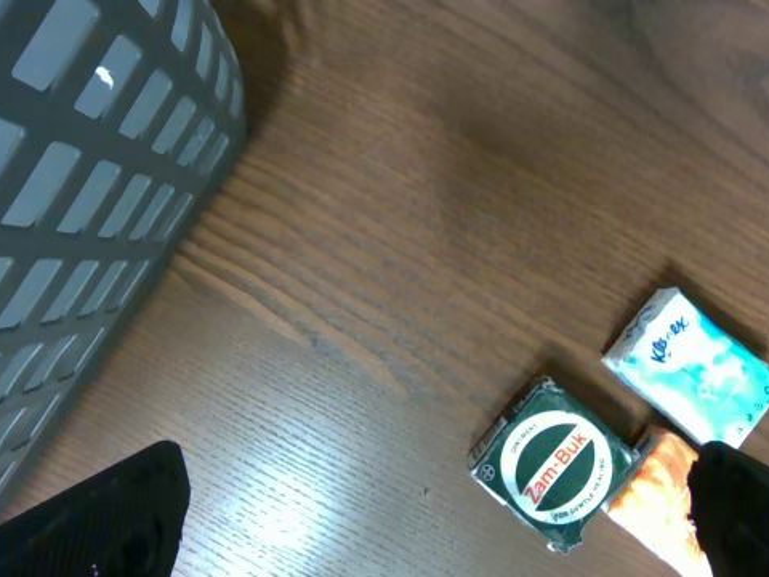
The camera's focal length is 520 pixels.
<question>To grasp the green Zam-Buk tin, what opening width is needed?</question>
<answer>0.065 metres</answer>
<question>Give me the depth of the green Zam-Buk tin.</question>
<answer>0.261 metres</answer>
